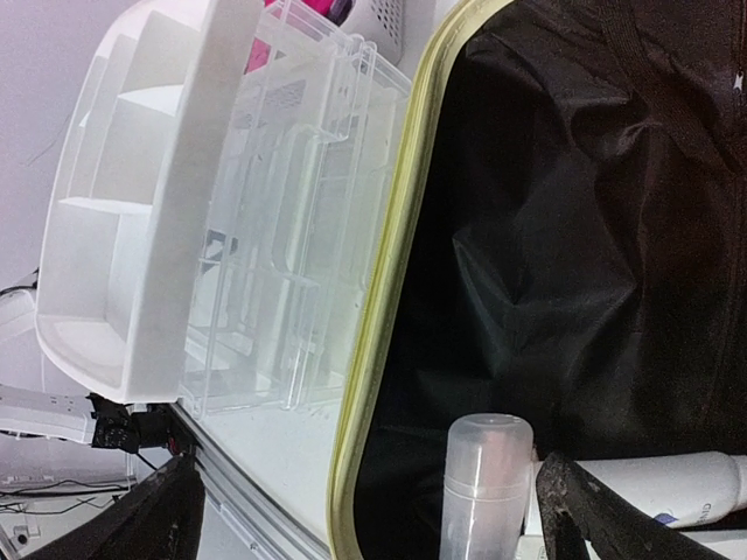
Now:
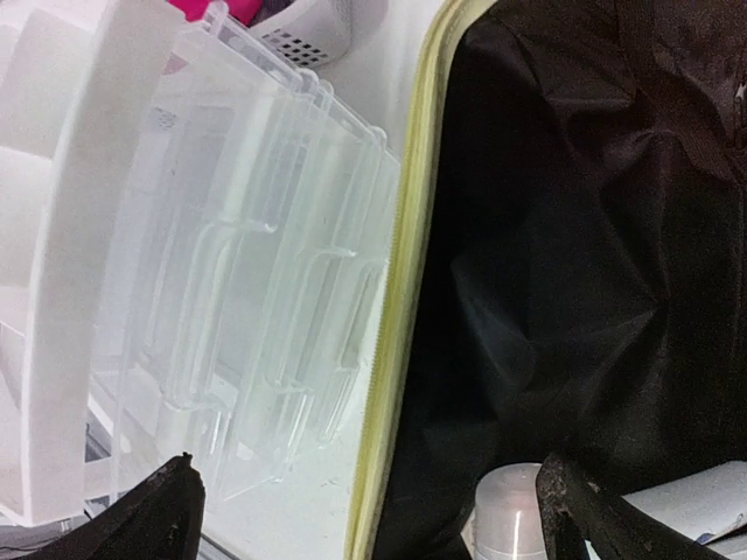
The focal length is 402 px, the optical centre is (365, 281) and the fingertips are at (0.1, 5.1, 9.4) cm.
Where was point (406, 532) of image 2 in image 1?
[395, 459]
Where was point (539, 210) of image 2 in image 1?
[535, 194]
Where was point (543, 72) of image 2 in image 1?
[541, 76]
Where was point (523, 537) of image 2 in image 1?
[485, 474]
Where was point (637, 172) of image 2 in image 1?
[628, 161]
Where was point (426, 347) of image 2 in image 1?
[420, 298]
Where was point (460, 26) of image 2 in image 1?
[456, 42]
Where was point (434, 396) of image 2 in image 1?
[428, 342]
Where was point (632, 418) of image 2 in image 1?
[611, 391]
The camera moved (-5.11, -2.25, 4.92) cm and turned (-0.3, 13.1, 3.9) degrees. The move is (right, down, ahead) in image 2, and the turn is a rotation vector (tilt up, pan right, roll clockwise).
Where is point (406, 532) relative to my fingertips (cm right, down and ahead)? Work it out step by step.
In image 1: (395, 459)
Lens distortion: noticeable, but triangulation still works here
Corrected for the turn = (395, 459) rotated by (0.3, -13.1, -3.9) degrees = (315, 458)
Disparity in x = 315 - 406 = -91 px
Pixels from centre = 315 - 365 = -50 px
Depth = (focal length × move right - pixels from centre × move ahead) / disparity = (402 × (-5.11) - (-50) × 4.92) / (-91) = (-2054.22 - (-246)) / (-91) = -1808.22 / (-91) = 19.9 cm
Right of the camera ≈ 2.4 cm
Down from the camera ≈ 14.4 cm
From the fingertips = (right, down, depth) - fingertips = (2.4, 14.4, 19.9) - (0.1, 5.1, 9.4) = (2.3, 9.3, 10.5) cm
Is that point where the fingertips would close? no
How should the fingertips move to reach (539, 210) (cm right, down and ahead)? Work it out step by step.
In image 1: (535, 194)
Lens distortion: noticeable, but triangulation still works here
Corrected for the turn = (535, 194) rotated by (0.3, -13.1, -3.9) degrees = (429, 190)
Disparity in x = 429 - 539 = -110 px
Pixels from centre = 429 - 365 = 64 px
Depth = (focal length × move right - pixels from centre × move ahead) / disparity = (402 × (-5.11) - 64 × 4.92) / (-110) = (-2054.22 - 314.88) / (-110) = -2369.1 / (-110) = 21.5 cm
Right of the camera ≈ 10.1 cm
Down from the camera ≈ -4.1 cm
From the fingertips = (right, down, depth) - fingertips = (10.1, -4.1, 21.5) - (0.1, 5.1, 9.4) = (10.0, -9.2, 12.1) cm
Is that point where the fingertips would close? no
